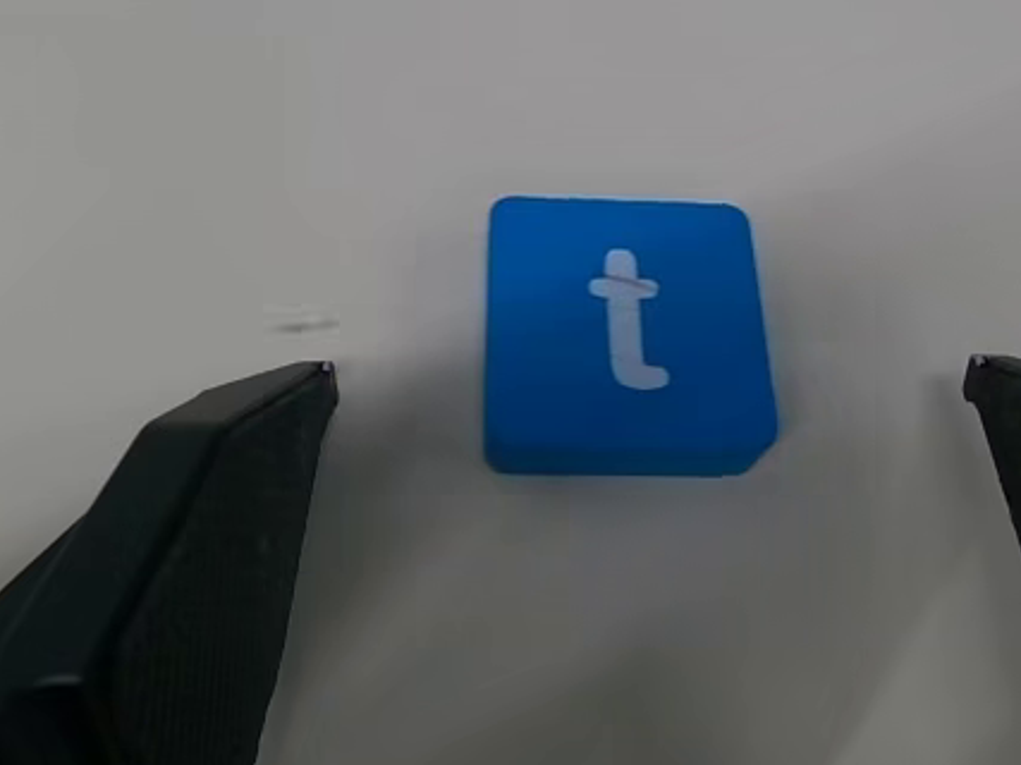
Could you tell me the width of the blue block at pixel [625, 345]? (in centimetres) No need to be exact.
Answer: 3cm.
